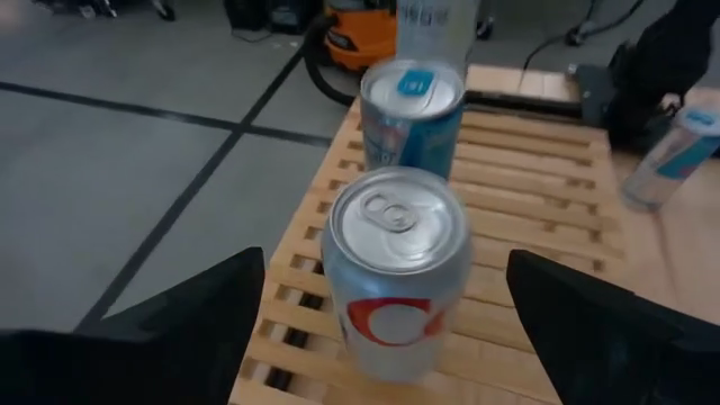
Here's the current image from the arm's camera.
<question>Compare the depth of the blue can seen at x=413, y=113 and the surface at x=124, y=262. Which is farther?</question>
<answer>The surface at x=124, y=262 is the farther one.</answer>
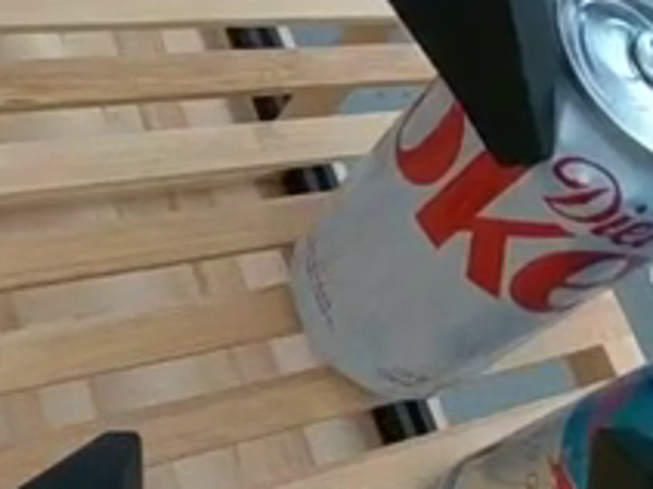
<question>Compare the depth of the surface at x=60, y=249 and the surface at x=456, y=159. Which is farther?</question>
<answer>The surface at x=60, y=249 is the farther one.</answer>
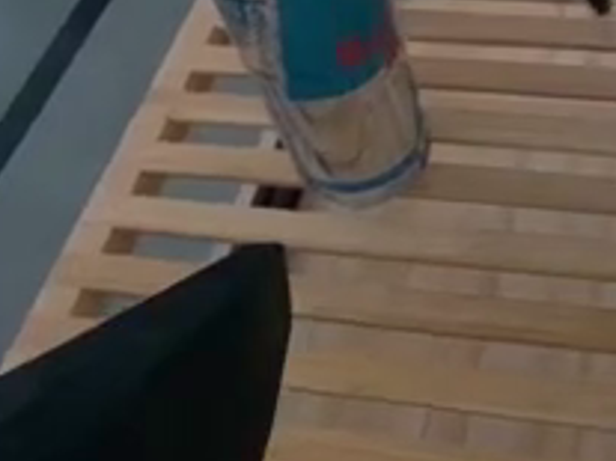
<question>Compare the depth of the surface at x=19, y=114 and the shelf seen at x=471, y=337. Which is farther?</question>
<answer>The surface at x=19, y=114 is the farther one.</answer>
